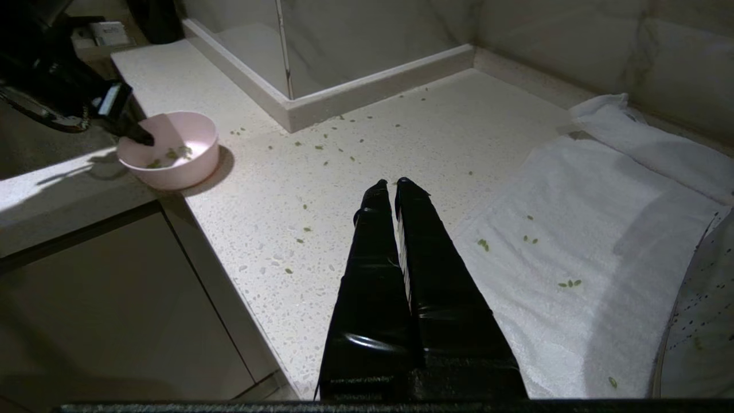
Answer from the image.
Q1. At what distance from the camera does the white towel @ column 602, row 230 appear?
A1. It's about 41.1 centimetres away.

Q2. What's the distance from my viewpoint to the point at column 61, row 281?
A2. Maybe 50.8 centimetres.

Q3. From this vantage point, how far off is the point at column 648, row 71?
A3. The camera is 52.3 centimetres from the point at column 648, row 71.

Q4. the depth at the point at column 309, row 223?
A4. The point at column 309, row 223 sits about 43.0 centimetres away.

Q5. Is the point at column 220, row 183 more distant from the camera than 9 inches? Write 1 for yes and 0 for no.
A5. 1

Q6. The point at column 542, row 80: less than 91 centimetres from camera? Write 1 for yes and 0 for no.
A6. 1

